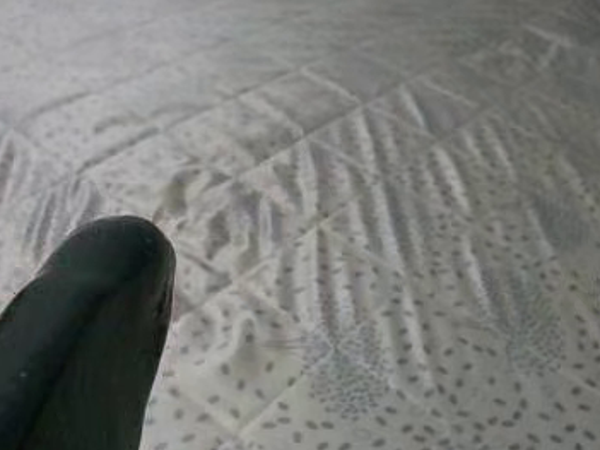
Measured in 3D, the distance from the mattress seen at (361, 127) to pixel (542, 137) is 21cm.
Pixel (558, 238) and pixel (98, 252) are 61cm apart.
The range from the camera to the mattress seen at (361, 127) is 74cm.
